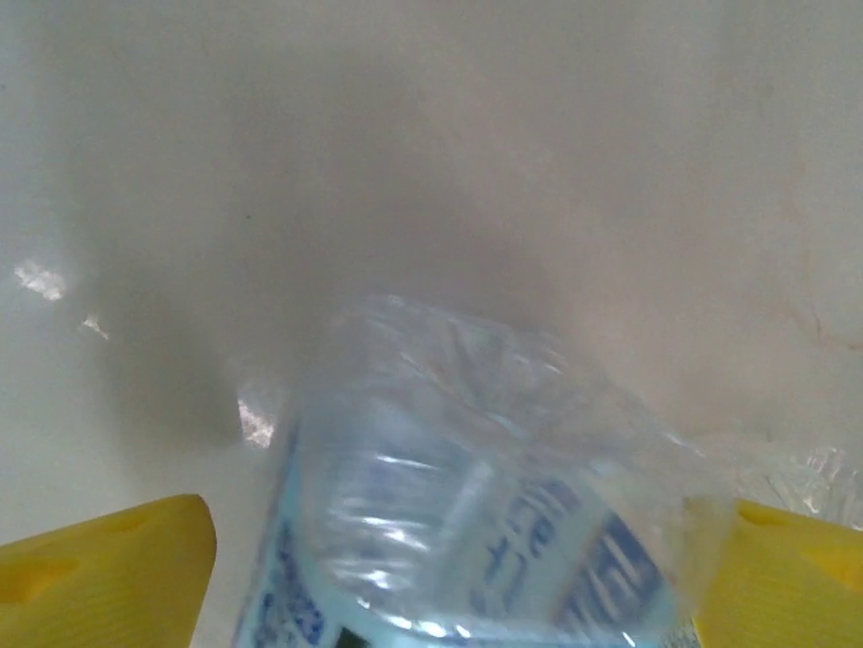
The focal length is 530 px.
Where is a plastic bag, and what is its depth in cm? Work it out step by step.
Pixel: (480, 493)
Edges: (288, 464), (711, 574)
Size in the image = √((711 − 288)² + (574 − 464)²) = 437 px
Real size ≈ 7.9 cm
Depth = focal length × real size / size in the image = 530 × 7.9 / 437 = 9.6 cm
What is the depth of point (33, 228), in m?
0.088
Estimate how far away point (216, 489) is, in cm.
11.1
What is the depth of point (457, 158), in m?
0.097
